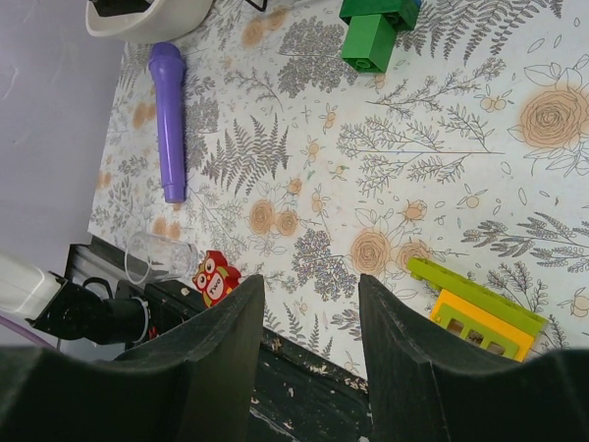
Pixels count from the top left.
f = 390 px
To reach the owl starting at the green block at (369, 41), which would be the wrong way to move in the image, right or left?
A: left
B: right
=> B
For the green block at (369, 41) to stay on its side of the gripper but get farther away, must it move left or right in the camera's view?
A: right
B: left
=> A
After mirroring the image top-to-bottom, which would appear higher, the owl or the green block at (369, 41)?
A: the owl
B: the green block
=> A
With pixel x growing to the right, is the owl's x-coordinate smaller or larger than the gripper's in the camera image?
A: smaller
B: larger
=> A
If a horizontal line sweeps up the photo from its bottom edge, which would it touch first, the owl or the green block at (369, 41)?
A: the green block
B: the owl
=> B
